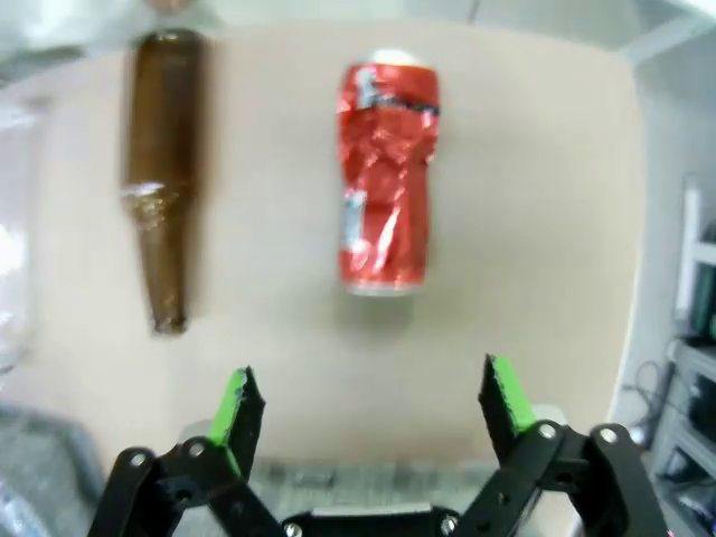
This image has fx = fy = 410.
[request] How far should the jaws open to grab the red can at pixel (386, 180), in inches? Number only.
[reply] 1.9
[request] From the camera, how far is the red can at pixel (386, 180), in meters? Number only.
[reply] 0.216
